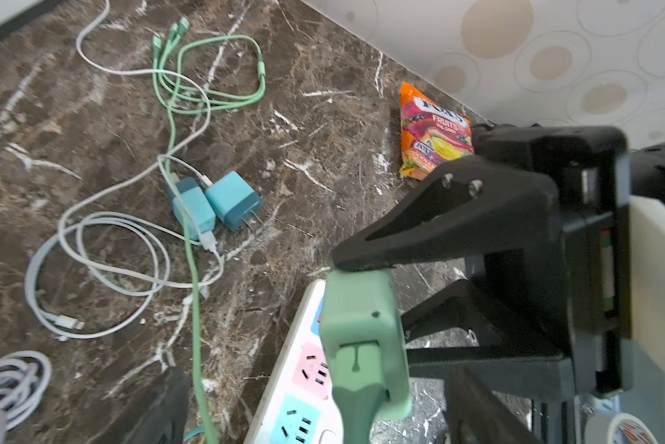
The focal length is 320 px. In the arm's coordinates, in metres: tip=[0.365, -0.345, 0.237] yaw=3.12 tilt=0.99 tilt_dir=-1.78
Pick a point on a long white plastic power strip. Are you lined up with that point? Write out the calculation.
Long white plastic power strip: pixel (297, 411)
Spot straight below the gripper: (314, 386)
Offset right in the image ≈ 0.042 m, after correcting for the viewing angle (in raw pixels, the point is left of the landing spot)
Offset up in the image ≈ -0.016 m
Image right, in the arm's axes = (cos(yaw), sin(yaw)) = (cos(3.12), sin(3.12)) = (-1.000, 0.022)
Image up, in the arm's axes = (-sin(yaw), cos(yaw)) = (-0.022, -1.000)
Move = offset right × image right + offset up × image up = 0.042 × (-1.000, 0.022) + (-0.016) × (-0.022, -1.000) = (-0.042, 0.017) m
Target = tip + move = (0.365, -0.345) + (-0.042, 0.017) = (0.323, -0.328) m
Distance to move = √((-0.042)² + 0.017²) = 0.045 m
Lined up (within 0.02 m)? 0.045 ≥ 0.02, so no
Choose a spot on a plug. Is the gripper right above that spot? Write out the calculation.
Plug: pixel (234, 199)
Spot straight below the gripper: (314, 386)
Offset right in the image ≈ -0.030 m
Offset up in the image ≈ 0.158 m
Image right, in the arm's axes = (cos(yaw), sin(yaw)) = (cos(3.12), sin(3.12)) = (-1.000, 0.022)
Image up, in the arm's axes = (-sin(yaw), cos(yaw)) = (-0.022, -1.000)
Move = offset right × image right + offset up × image up = -0.030 × (-1.000, 0.022) + 0.158 × (-0.022, -1.000) = (0.027, -0.159) m
Target = tip + move = (0.365, -0.345) + (0.027, -0.159) = (0.392, -0.504) m
Distance to move = √(0.027² + (-0.159)²) = 0.161 m
Lined up (within 0.02 m)? 0.161 ≥ 0.02, so no
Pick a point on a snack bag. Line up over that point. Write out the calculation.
Snack bag: pixel (435, 128)
Spot straight below the gripper: (314, 386)
Offset right in the image ≈ 0.234 m
Offset up in the image ≈ 0.305 m
Image right, in the arm's axes = (cos(yaw), sin(yaw)) = (cos(3.12), sin(3.12)) = (-1.000, 0.022)
Image up, in the arm's axes = (-sin(yaw), cos(yaw)) = (-0.022, -1.000)
Move = offset right × image right + offset up × image up = 0.234 × (-1.000, 0.022) + 0.305 × (-0.022, -1.000) = (-0.241, -0.300) m
Target = tip + move = (0.365, -0.345) + (-0.241, -0.300) = (0.124, -0.645) m
Distance to move = √((-0.241)² + (-0.300)²) = 0.385 m
Already lined up (within 0.02 m)? 0.385 ≥ 0.02, so no
